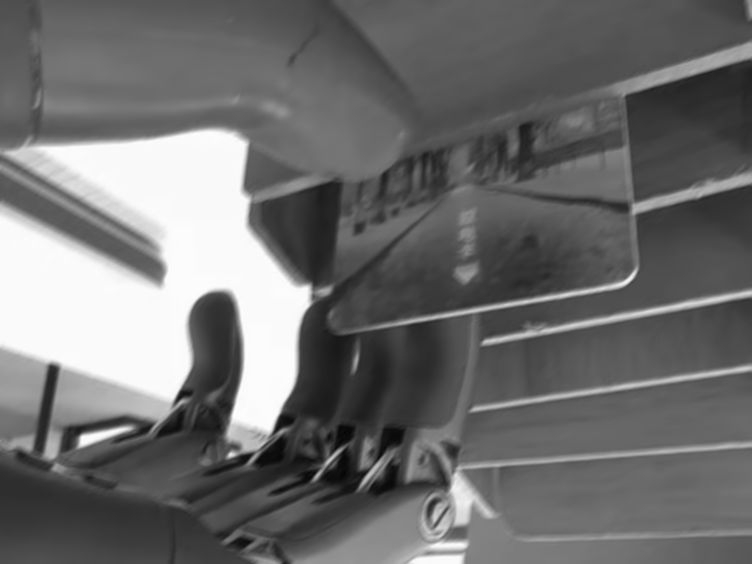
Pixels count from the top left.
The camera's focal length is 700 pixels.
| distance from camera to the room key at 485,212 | 12.6 centimeters |
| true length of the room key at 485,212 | 5.7 centimeters |
